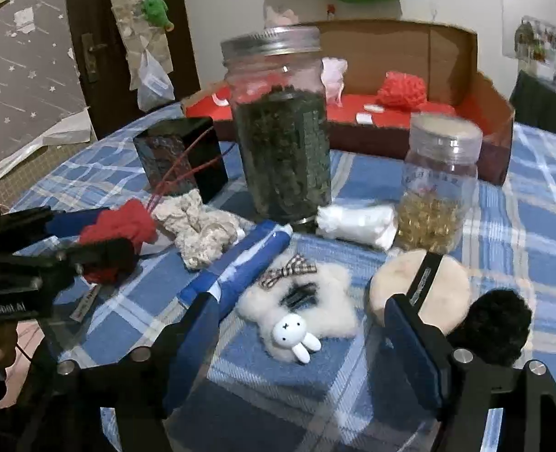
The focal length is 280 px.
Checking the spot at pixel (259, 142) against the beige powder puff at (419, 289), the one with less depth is the beige powder puff at (419, 289).
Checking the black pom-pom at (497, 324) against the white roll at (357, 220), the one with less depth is the black pom-pom.
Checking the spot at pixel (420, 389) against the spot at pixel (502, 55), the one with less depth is the spot at pixel (420, 389).
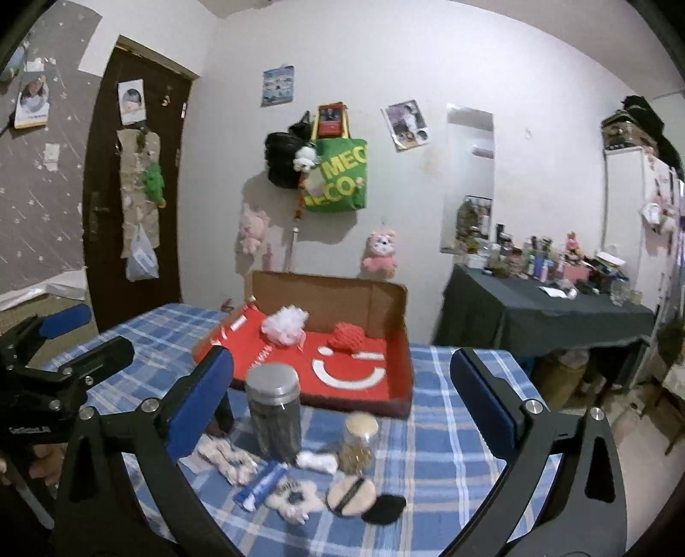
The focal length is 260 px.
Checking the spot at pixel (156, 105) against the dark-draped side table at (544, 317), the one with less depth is the dark-draped side table at (544, 317).
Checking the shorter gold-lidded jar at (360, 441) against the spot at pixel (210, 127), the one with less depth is the shorter gold-lidded jar at (360, 441).
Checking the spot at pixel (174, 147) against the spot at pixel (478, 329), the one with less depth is the spot at pixel (478, 329).
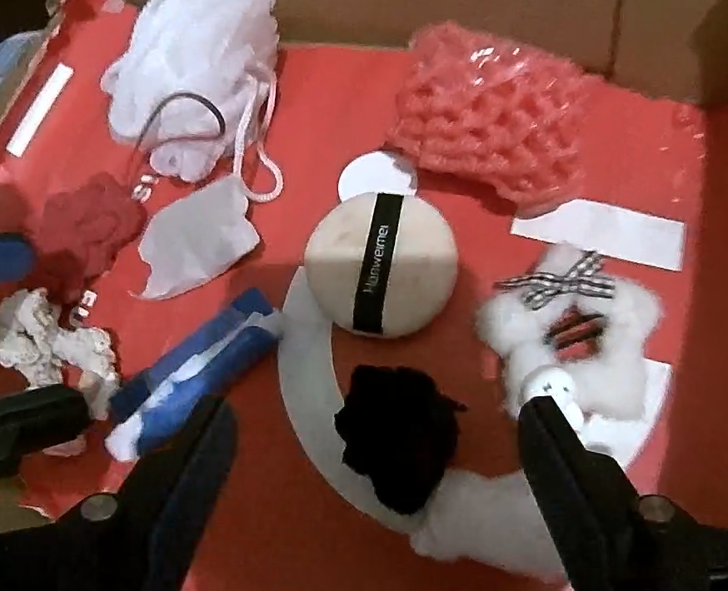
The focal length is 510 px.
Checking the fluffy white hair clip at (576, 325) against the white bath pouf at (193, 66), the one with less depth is the fluffy white hair clip.
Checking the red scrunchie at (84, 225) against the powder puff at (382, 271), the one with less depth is the powder puff.
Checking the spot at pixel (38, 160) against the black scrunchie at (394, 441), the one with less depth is the black scrunchie at (394, 441).
